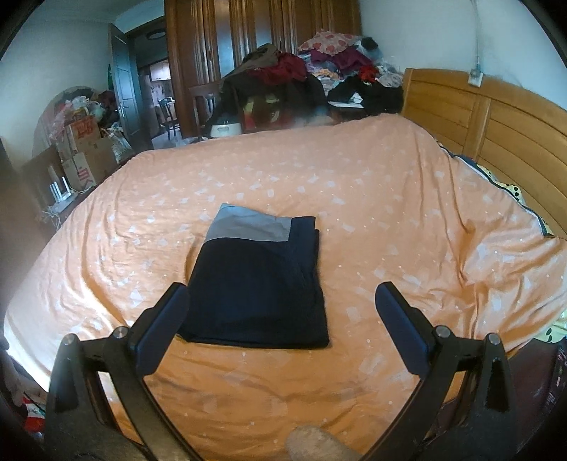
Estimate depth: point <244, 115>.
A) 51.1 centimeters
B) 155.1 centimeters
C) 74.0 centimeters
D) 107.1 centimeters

B) 155.1 centimeters

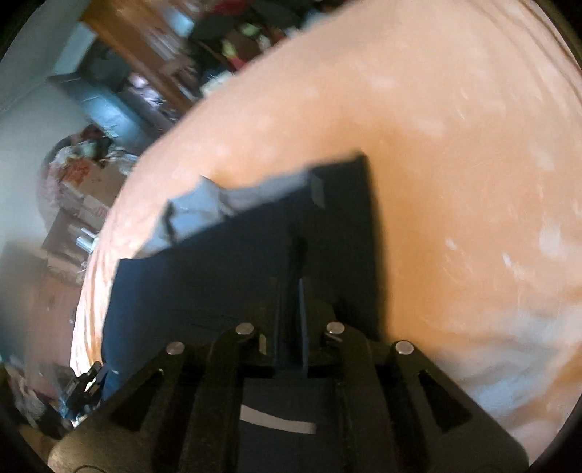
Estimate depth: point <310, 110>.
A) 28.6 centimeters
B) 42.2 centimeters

A) 28.6 centimeters

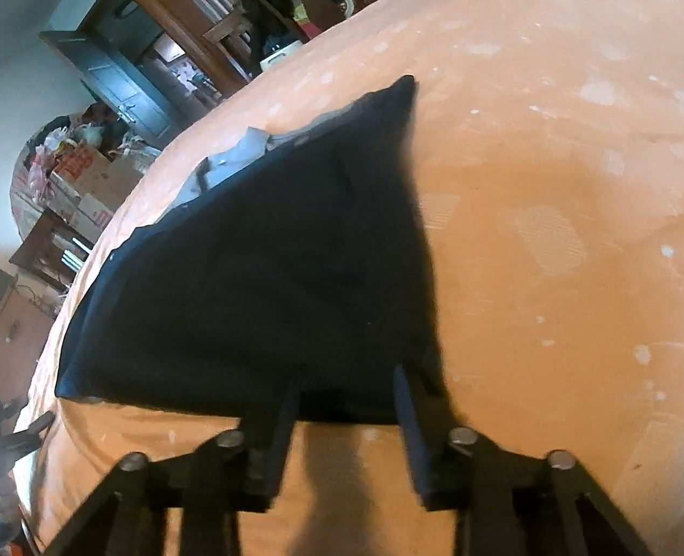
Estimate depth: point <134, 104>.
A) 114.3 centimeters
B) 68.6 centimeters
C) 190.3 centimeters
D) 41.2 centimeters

C) 190.3 centimeters

